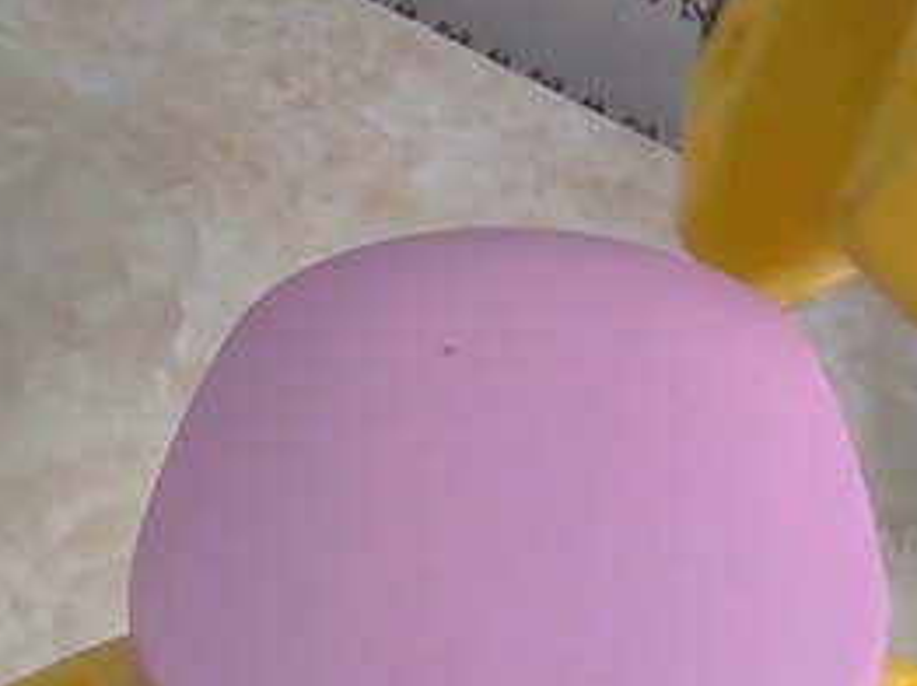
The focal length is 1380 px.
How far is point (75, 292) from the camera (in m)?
0.45
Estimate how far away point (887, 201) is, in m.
0.11
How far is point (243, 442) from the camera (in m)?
0.07
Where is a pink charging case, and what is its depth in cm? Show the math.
Pixel: (512, 603)
Endpoints: (134, 644), (883, 644)
Span in the image = 883 - 134 = 749 px
Actual span ≈ 3.5 cm
Depth = focal length · actual span / span in the image = 1380 · 3.5 / 749 = 6.4 cm
